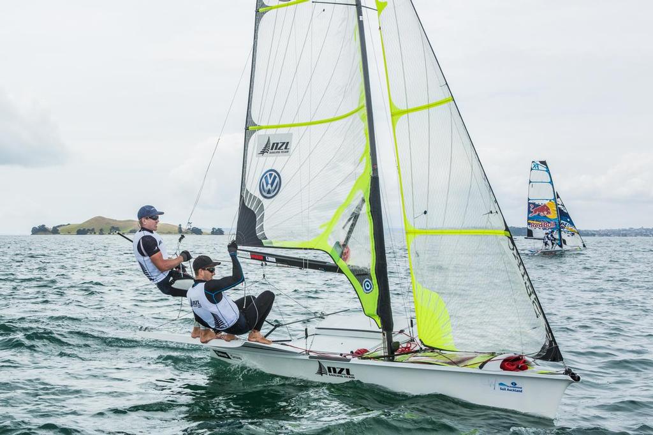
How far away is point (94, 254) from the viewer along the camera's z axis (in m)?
46.7

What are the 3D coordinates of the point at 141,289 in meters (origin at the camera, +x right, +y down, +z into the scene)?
(-6.78, 2.64, 20.27)

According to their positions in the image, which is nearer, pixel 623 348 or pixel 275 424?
pixel 275 424

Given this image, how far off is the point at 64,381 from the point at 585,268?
101ft

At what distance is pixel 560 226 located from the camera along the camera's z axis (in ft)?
161

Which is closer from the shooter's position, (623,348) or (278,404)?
(278,404)

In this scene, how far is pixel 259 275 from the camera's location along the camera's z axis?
28.0 m

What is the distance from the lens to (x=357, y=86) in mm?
8281

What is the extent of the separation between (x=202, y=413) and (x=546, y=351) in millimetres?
4433

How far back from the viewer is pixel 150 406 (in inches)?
286

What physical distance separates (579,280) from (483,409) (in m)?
20.1

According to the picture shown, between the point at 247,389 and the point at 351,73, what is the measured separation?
16.1 ft

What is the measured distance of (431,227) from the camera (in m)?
7.57

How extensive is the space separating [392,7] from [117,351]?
7520mm

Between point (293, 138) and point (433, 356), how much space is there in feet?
12.9

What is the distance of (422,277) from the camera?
7562 mm

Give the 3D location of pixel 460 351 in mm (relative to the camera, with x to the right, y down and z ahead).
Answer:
(1784, 1784, 7332)

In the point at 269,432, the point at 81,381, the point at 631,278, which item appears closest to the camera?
the point at 269,432

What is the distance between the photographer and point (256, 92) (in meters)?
9.20

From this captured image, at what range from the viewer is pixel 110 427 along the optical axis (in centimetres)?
648

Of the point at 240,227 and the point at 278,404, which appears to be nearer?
the point at 278,404

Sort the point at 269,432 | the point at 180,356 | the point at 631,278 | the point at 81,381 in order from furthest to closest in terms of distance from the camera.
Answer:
the point at 631,278
the point at 180,356
the point at 81,381
the point at 269,432

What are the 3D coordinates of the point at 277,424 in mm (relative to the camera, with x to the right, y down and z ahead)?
(-589, 2497, 6656)
